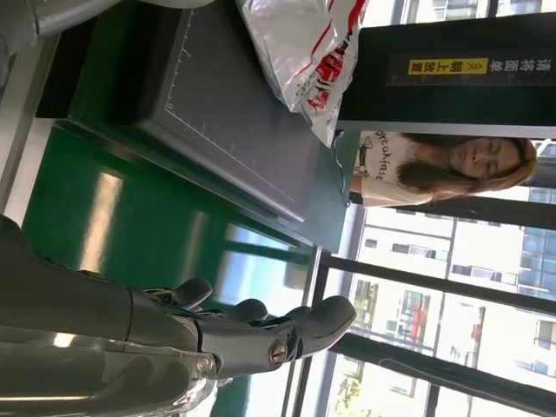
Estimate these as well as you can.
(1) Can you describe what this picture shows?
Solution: A sideways view shows a dark robotic hand near a glossy green surface, with a silvery bag by a dark grey platform, a long-haired person in a printed light top, and buildings seen through large windows.
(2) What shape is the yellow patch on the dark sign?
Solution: The yellow patch is a rectangle.
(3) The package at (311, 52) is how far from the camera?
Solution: 16.0 inches or so.
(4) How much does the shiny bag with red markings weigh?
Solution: The photo can't tell me how much the bag weighs.
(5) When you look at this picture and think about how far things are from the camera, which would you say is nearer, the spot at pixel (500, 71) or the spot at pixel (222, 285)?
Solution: Looks like the spot at pixel (500, 71).
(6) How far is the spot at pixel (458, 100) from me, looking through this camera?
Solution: Looks like 19.8 inches.
